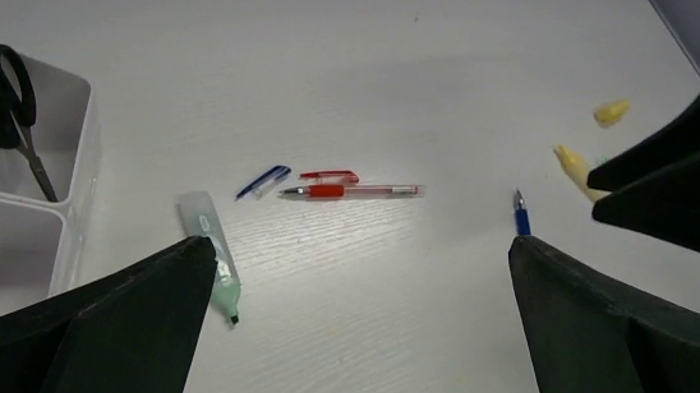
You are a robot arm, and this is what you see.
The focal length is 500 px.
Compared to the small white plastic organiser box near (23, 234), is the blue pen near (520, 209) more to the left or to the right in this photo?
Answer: right
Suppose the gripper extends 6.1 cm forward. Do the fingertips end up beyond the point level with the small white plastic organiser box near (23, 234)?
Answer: no
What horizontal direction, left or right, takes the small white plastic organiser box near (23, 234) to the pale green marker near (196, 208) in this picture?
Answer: right
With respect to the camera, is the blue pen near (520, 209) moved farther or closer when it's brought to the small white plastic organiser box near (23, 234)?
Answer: closer
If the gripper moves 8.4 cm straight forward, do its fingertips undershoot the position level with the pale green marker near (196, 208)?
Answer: yes
